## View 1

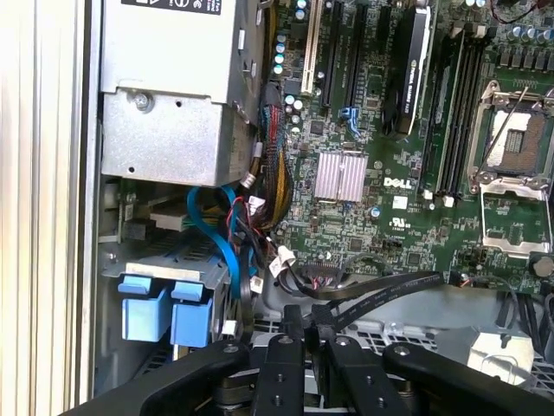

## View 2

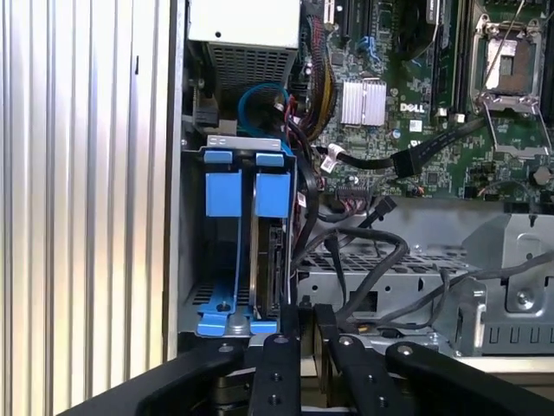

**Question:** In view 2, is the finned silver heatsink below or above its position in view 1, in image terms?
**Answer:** Above

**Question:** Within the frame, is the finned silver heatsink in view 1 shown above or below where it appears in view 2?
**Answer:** Below

